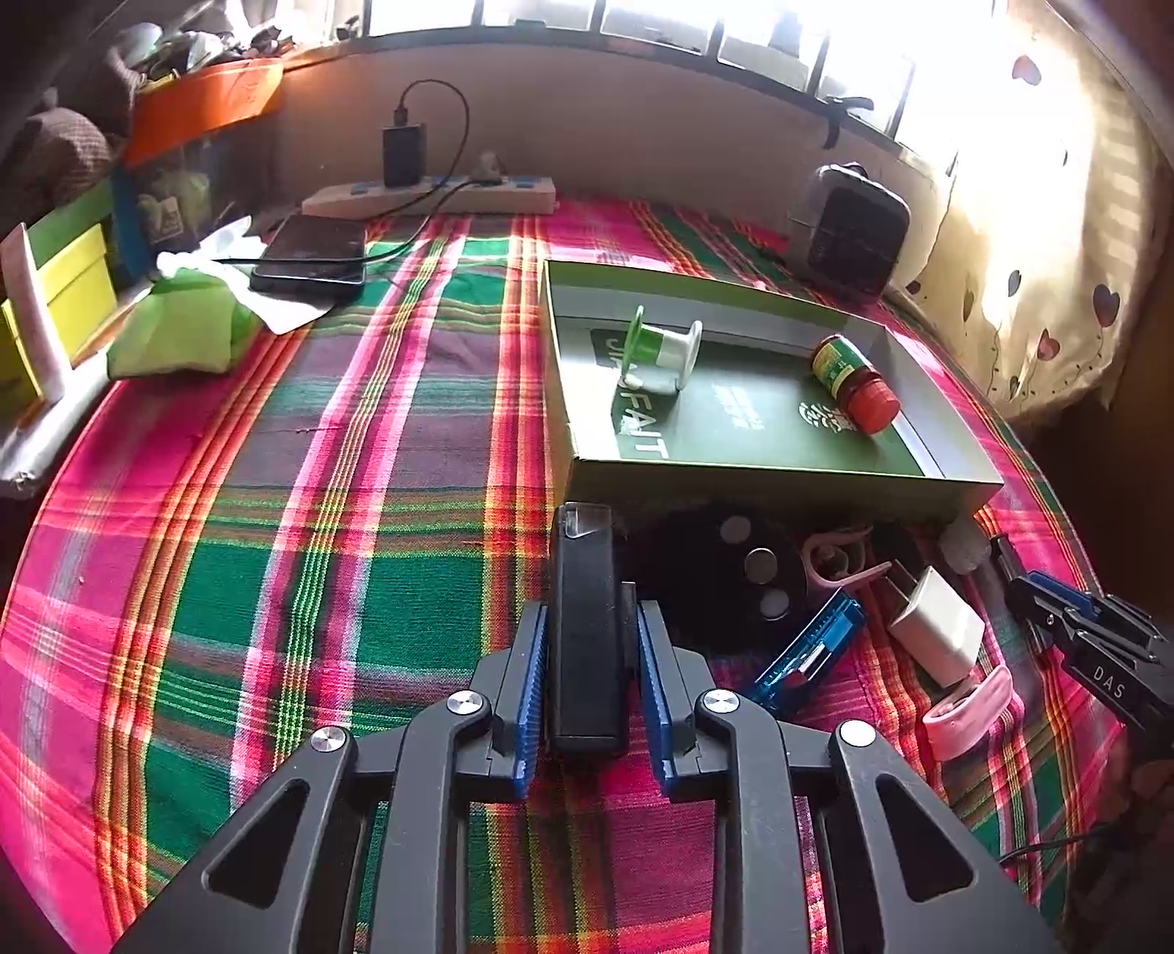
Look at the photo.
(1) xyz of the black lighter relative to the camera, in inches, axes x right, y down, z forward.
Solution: (0.0, 1.3, 4.2)
